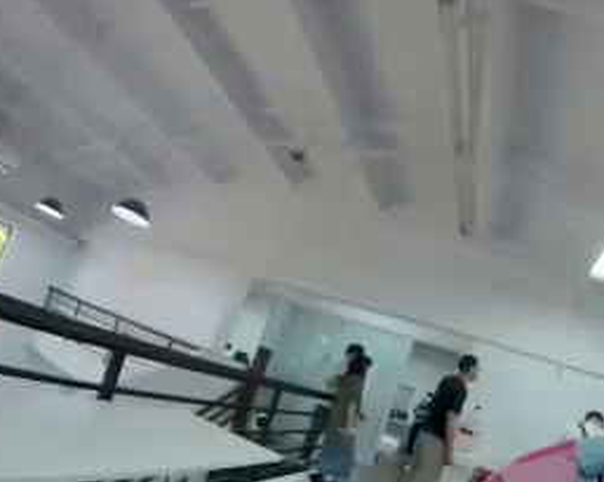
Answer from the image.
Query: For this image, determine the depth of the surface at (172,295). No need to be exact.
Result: 6.52 m.
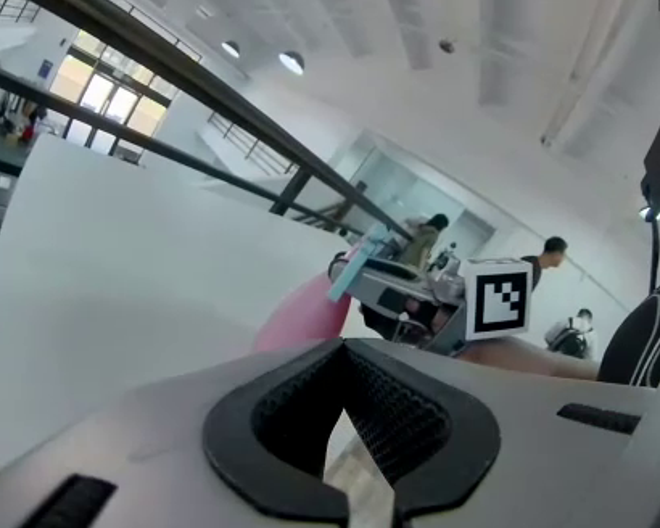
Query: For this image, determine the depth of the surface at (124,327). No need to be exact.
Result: 0.24 m.
